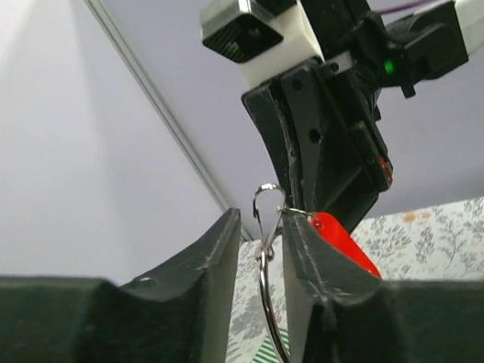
1. Estimate the distance between the camera and the red-tagged key seen at (325, 223).
200 millimetres
2. How far do the fingertips need to slide left or right to match up with the red-tagged key seen at (325, 223)?
36 millimetres to the right
